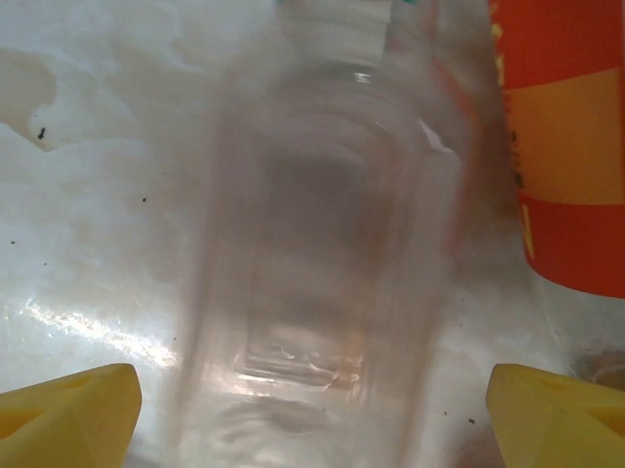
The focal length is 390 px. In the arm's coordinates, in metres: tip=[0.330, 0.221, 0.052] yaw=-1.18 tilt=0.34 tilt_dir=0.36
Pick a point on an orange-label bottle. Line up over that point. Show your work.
Orange-label bottle: at (559, 48)
Spot straight below the gripper: (312, 324)
Offset right in the picture ≈ 0.047 m
Offset up in the picture ≈ 0.075 m
Picture right, in the arm's axes = (cos(yaw), sin(yaw)) = (cos(-1.18), sin(-1.18)) = (0.381, -0.925)
Picture up, in the arm's axes = (-sin(yaw), cos(yaw)) = (0.925, 0.381)
Move = offset right · picture right + offset up · picture up = 0.047 · (0.381, -0.925) + 0.075 · (0.925, 0.381) = (0.087, -0.015) m
Goal = tip + move = (0.330, 0.221) + (0.087, -0.015) = (0.417, 0.206) m
Length of the move = √(0.087² + (-0.015)²) = 0.088 m
Lined up before moving (within 0.02 m)? 0.088 ≥ 0.02, so no
